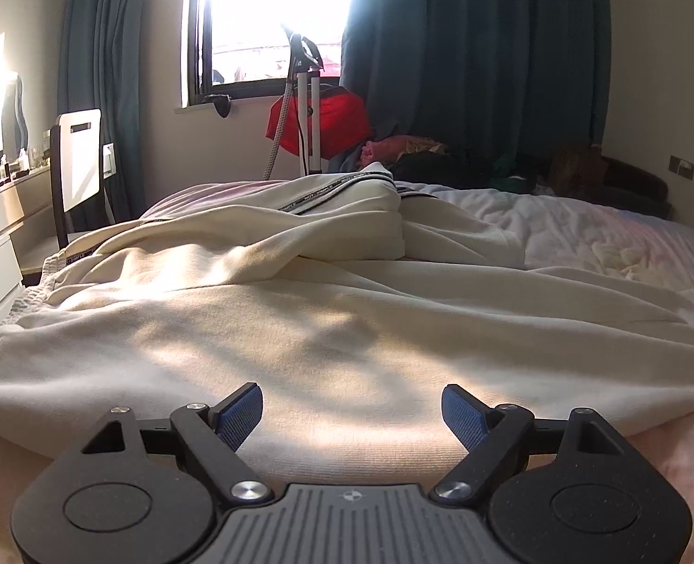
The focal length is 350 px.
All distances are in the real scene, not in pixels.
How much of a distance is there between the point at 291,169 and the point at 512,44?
1.32 m

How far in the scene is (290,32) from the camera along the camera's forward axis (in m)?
0.96

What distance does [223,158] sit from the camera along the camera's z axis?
160.3cm

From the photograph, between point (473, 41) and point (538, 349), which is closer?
point (538, 349)

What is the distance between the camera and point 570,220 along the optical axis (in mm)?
614

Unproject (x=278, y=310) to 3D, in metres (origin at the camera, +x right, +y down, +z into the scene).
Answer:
(-0.052, 0.022, 0.263)

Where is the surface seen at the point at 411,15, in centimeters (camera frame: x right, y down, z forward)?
(28.8, -125.8, 126.3)

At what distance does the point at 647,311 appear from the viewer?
29.4cm

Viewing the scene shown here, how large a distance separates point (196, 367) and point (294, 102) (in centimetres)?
120.6

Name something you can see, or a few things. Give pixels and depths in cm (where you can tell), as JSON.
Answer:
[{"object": "cream garment", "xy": [341, 326], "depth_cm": 25.7}, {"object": "bright window", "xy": [266, 26]}, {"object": "dark-striped trim band", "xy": [336, 188]}, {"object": "white chair", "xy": [81, 157], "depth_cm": 96.7}, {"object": "red bag", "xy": [322, 115], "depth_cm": 124.5}, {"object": "bed", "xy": [631, 242], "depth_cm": 56.1}]

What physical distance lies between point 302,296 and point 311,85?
117.0cm

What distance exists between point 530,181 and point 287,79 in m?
1.02

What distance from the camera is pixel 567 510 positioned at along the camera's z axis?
0.04 meters

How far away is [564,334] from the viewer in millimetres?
235

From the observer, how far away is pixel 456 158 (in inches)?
45.85

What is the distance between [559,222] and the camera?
602mm

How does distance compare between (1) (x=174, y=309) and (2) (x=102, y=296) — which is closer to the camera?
(1) (x=174, y=309)

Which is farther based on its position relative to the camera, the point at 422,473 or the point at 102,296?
the point at 102,296
